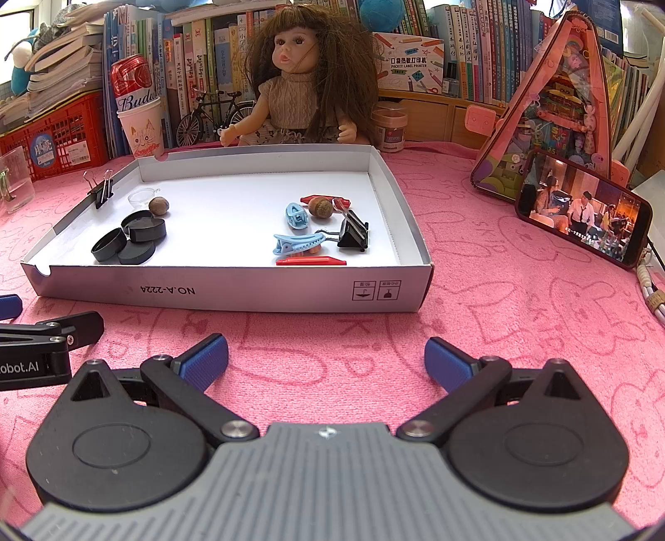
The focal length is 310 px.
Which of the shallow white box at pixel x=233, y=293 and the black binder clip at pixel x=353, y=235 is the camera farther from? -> The black binder clip is the more distant one.
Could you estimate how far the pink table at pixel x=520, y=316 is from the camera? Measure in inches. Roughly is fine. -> It's 7 inches away.
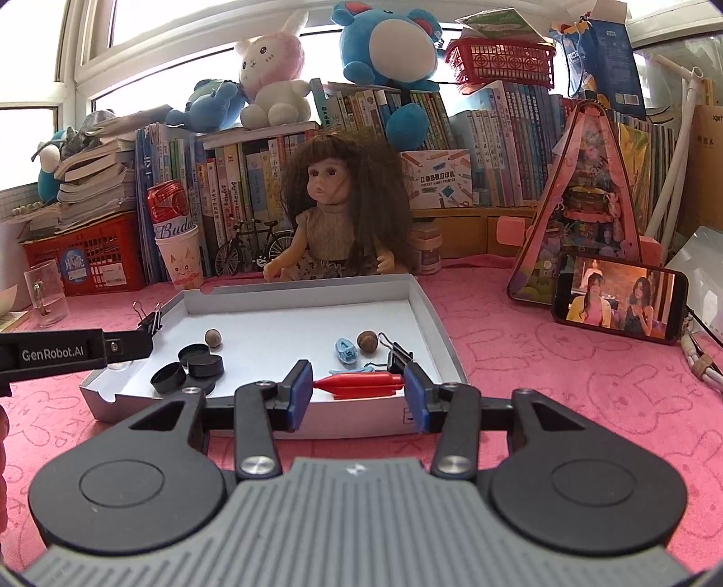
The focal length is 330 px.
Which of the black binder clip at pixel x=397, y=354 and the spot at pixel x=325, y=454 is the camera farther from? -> The black binder clip at pixel x=397, y=354 is the more distant one.
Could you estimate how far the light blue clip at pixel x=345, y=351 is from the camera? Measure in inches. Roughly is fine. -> It's 12 inches away.
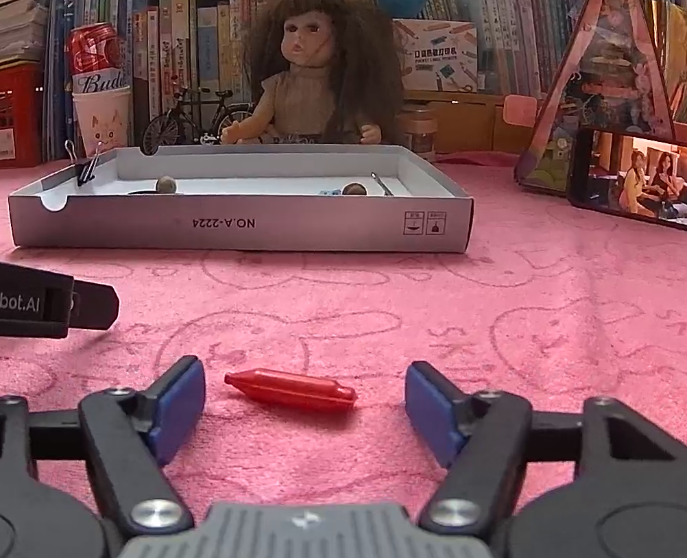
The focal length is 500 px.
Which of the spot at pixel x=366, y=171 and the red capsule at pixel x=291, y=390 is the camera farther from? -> The spot at pixel x=366, y=171 is the more distant one.
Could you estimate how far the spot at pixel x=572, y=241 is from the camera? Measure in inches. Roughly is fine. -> It's 14 inches away.
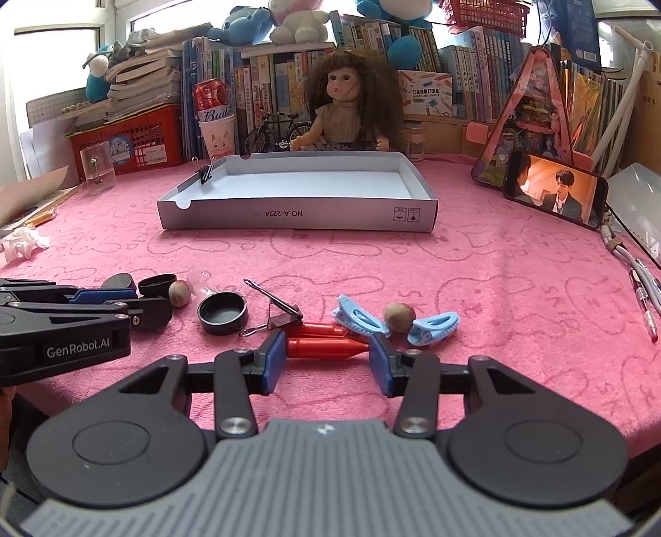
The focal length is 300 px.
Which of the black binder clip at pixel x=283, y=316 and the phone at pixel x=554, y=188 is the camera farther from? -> The phone is the more distant one.
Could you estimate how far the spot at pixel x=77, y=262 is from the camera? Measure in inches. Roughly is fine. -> It's 11 inches away.
